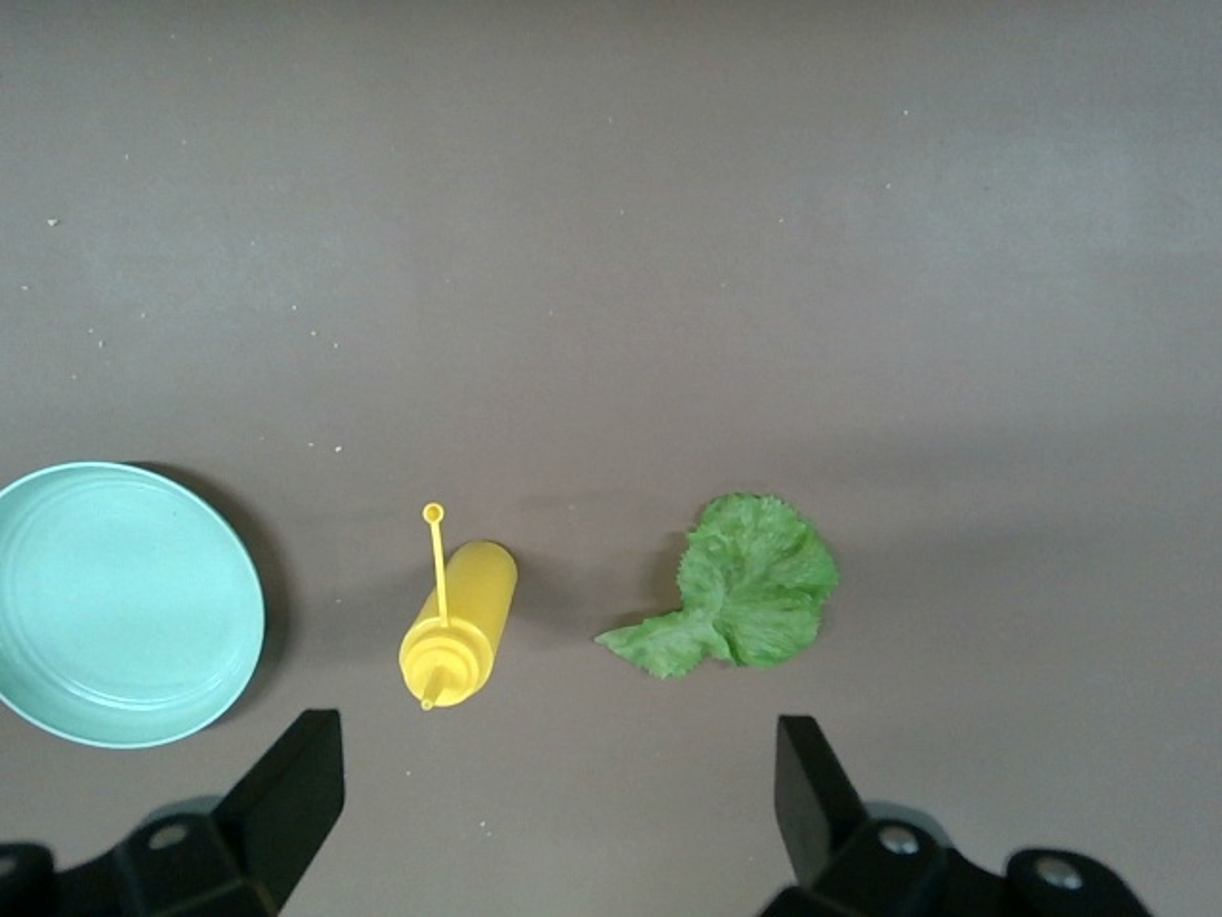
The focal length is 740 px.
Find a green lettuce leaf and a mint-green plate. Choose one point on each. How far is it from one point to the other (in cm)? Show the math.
Green lettuce leaf: pixel (757, 572), depth ≈ 50.9 cm
Mint-green plate: pixel (128, 583), depth ≈ 50.1 cm
Offset across the image ≈ 43.0 cm
Depth offset = 50.9 − 50.1 = 0.8 cm
Distance = √(offset across the image² + depth offset²) = √(43.0² + 0.8²) = 43.0 cm
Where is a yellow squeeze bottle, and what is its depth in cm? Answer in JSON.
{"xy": [447, 654], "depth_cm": 36.4}
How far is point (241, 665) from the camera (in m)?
0.500
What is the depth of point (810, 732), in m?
0.137
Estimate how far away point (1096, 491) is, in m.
0.517
